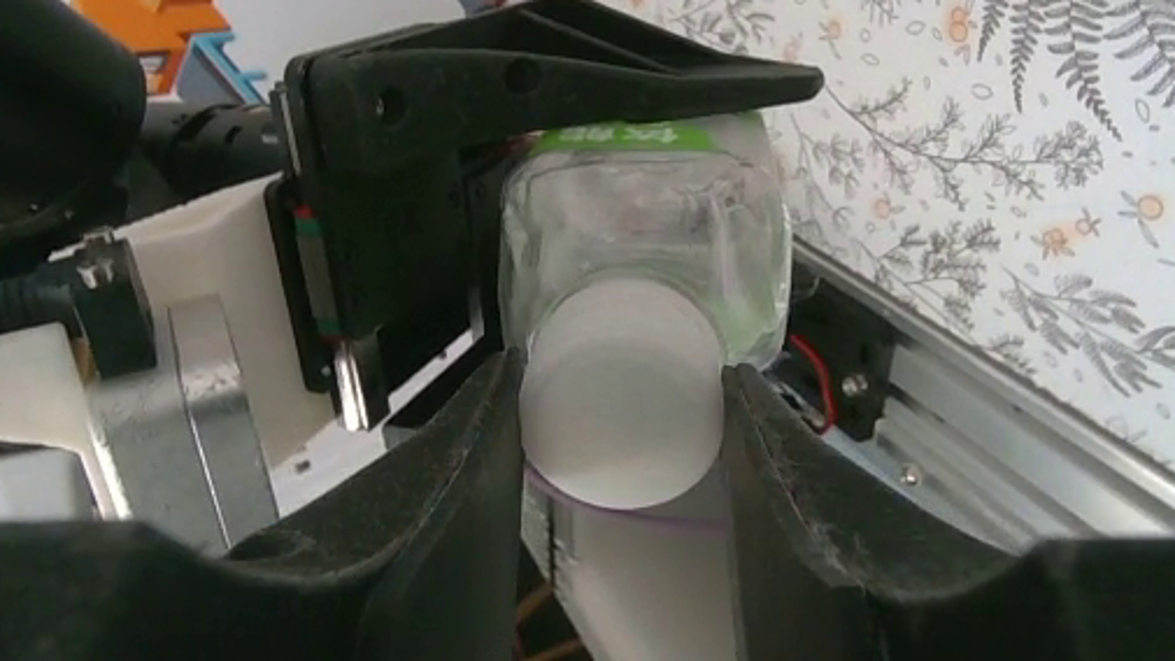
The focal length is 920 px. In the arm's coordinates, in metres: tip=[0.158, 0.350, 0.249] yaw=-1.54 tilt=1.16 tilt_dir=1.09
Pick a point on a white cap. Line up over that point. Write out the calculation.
White cap: at (613, 382)
Spot straight below the gripper: (626, 374)
Gap right in the image ≈ 0.005 m
Gap up in the image ≈ 0.003 m
Image right, in the arm's axes = (cos(yaw), sin(yaw)) = (cos(-1.54), sin(-1.54)) = (0.031, -1.000)
Image up, in the arm's axes = (-sin(yaw), cos(yaw)) = (1.000, 0.031)
Move = gap right × image right + gap up × image up = 0.005 × (0.031, -1.000) + 0.003 × (1.000, 0.031) = (0.003, -0.005) m
New position = tip + move = (0.158, 0.350) + (0.003, -0.005) = (0.161, 0.345) m
Length of the move = √(0.003² + (-0.005)²) = 0.006 m
Lined up before moving (within 0.02 m)? 0.006 < 0.02, so yes
